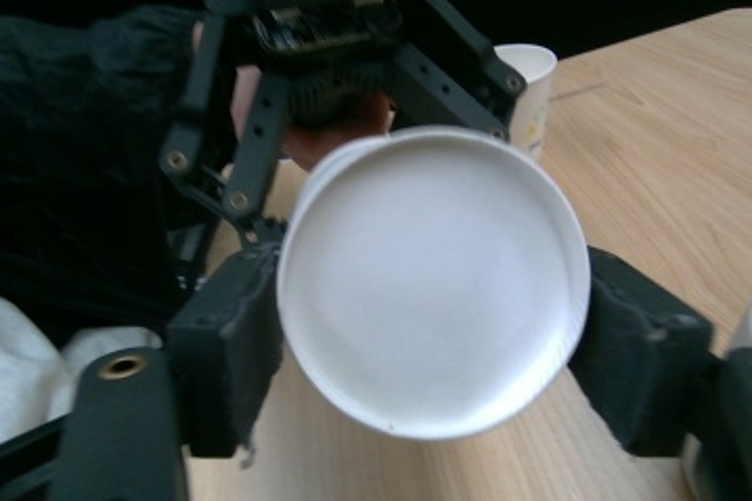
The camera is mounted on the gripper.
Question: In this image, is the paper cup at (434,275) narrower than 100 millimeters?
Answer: yes

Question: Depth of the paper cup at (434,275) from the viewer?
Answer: 81 millimeters

